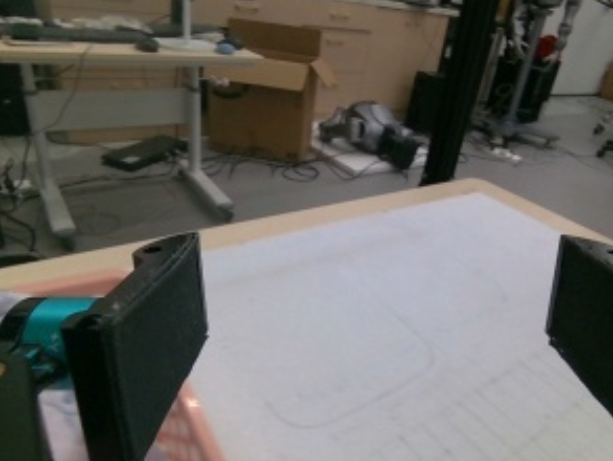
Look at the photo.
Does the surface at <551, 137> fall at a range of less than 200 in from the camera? yes
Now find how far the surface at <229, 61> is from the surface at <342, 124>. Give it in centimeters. 118.7 cm
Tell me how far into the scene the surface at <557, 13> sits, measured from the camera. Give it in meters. 3.376 m
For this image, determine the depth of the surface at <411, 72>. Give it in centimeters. 331.1 cm
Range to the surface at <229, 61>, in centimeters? 151.7 cm
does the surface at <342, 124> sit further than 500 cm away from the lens no
